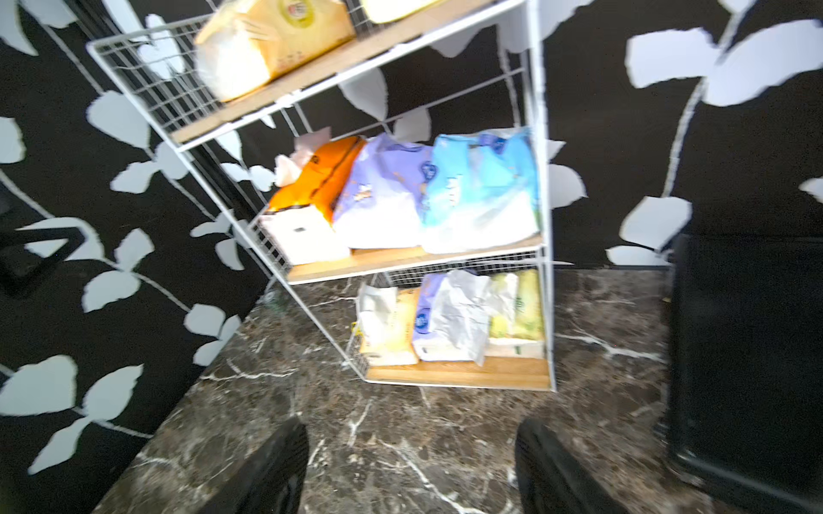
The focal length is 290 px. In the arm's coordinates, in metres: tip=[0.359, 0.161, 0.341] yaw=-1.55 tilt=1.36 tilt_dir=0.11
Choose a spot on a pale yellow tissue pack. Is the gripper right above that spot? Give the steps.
Pale yellow tissue pack: at (258, 38)
Where the gripper would land: below the image
Error right in the image ≈ -0.089 m
Error up in the image ≈ 0.253 m
Image right, in the arm's axes = (cos(yaw), sin(yaw)) = (cos(-1.55), sin(-1.55)) = (0.021, -1.000)
Image up, in the arm's axes = (-sin(yaw), cos(yaw)) = (1.000, 0.021)
Move = error right × image right + error up × image up = -0.089 × (0.021, -1.000) + 0.253 × (1.000, 0.021) = (0.251, 0.094) m
New position = tip + move = (0.359, 0.161) + (0.251, 0.094) = (0.610, 0.255) m
Distance to move = √(0.251² + 0.094²) = 0.268 m
Lined up (within 0.02 m)? 0.268 ≥ 0.02, so no
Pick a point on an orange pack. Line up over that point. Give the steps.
Orange pack: at (315, 189)
Where the gripper would land: below the image
Error right in the image ≈ -0.112 m
Error up in the image ≈ 0.248 m
Image right, in the arm's axes = (cos(yaw), sin(yaw)) = (cos(-1.55), sin(-1.55)) = (0.021, -1.000)
Image up, in the arm's axes = (-sin(yaw), cos(yaw)) = (1.000, 0.021)
Move = error right × image right + error up × image up = -0.112 × (0.021, -1.000) + 0.248 × (1.000, 0.021) = (0.246, 0.117) m
New position = tip + move = (0.359, 0.161) + (0.246, 0.117) = (0.605, 0.278) m
Distance to move = √(0.246² + 0.117²) = 0.272 m
Already lined up (within 0.02 m)? 0.272 ≥ 0.02, so no
